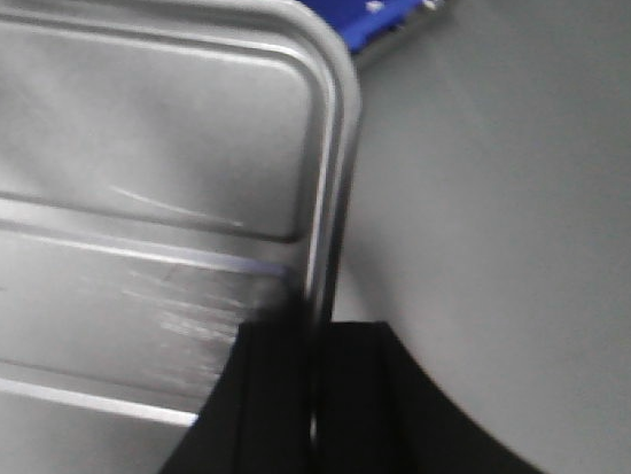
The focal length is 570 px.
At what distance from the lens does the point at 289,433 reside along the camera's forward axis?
0.079m

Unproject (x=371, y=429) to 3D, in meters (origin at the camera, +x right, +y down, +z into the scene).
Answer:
(0.008, 0.027, 0.083)

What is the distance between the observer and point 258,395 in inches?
3.48

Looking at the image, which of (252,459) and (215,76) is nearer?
(252,459)

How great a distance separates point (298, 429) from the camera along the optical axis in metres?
0.079

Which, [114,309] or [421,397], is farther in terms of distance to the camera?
[114,309]

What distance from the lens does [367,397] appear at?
0.090 meters

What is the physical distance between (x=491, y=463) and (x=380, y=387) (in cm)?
2.5

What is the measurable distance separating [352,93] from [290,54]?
0.049 ft

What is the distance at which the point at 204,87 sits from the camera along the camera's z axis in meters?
0.114

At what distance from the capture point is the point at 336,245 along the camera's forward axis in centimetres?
11.4

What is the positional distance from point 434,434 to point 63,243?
96 millimetres

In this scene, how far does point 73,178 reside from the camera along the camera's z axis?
0.125 m

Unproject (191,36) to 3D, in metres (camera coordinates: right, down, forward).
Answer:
(-0.024, -0.039, 0.108)

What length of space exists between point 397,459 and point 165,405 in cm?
8.5

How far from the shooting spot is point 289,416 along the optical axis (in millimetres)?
82

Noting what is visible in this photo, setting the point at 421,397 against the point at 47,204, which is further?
the point at 47,204

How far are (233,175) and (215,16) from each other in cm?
3.2

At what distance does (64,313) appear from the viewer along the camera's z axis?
13.7 centimetres

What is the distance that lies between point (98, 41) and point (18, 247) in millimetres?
53

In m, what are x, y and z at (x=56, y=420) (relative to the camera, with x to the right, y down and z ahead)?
(-0.066, 0.047, 0.147)
